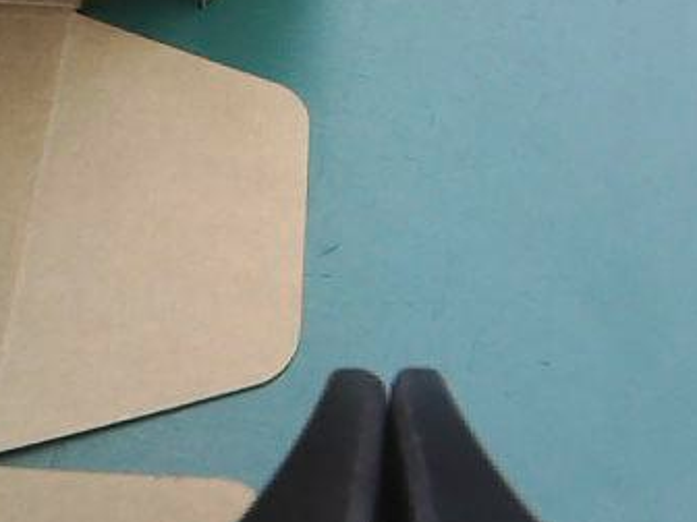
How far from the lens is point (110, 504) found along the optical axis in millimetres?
335

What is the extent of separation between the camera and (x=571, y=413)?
0.366 meters

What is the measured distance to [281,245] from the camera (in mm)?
381

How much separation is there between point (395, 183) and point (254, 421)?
10.7 centimetres

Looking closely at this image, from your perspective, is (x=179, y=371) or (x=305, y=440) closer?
(x=305, y=440)

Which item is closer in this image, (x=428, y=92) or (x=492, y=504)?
(x=492, y=504)

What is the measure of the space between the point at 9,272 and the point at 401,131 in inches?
6.16

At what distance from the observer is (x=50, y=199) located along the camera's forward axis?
37.8 centimetres

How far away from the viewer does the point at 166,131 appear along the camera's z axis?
15.60 inches

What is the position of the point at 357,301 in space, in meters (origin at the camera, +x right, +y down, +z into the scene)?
(0.003, 0.015, 0.374)

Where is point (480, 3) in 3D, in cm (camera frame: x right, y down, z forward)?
(5.8, -11.3, 44.0)

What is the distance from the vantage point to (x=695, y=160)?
1.368ft

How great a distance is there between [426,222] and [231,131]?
0.277ft

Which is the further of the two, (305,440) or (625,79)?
(625,79)

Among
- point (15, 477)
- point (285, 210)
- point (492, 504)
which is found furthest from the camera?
point (285, 210)

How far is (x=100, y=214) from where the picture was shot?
378mm

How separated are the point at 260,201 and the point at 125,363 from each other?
78mm

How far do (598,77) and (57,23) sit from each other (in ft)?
0.741

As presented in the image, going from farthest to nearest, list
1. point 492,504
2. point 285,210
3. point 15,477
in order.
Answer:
point 285,210 → point 15,477 → point 492,504

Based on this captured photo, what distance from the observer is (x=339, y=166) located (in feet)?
1.305

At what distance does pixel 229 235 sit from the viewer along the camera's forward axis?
1.246 ft

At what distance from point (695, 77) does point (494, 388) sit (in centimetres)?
17.3

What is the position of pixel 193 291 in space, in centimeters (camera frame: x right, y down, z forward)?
(-5.5, 1.1, 36.9)
